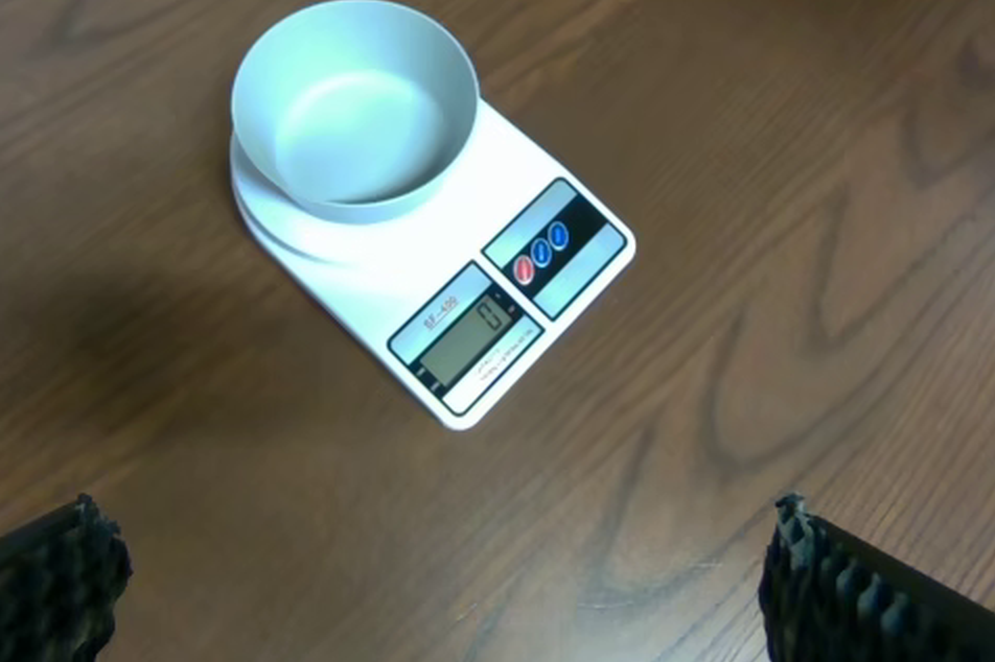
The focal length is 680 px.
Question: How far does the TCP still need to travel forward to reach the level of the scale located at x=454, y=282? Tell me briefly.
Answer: The scale located at x=454, y=282: 265 millimeters.

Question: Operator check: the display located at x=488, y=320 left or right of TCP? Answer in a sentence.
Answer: For the display located at x=488, y=320, it's right.

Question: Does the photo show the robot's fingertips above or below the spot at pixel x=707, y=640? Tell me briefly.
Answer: In the photo, the robot's fingertips are above the spot at pixel x=707, y=640.

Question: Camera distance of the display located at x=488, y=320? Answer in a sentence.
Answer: I'd say 364 millimeters.

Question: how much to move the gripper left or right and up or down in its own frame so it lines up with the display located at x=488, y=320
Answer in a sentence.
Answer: The gripper should go 21 millimeters to the right and 93 millimeters down.

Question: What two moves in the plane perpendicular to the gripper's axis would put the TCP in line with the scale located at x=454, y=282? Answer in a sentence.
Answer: To center the scale located at x=454, y=282 on the tool axis, the gripper moves 3 millimeters to the right and 76 millimeters down.

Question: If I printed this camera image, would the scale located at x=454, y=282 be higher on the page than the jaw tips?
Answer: Yes.

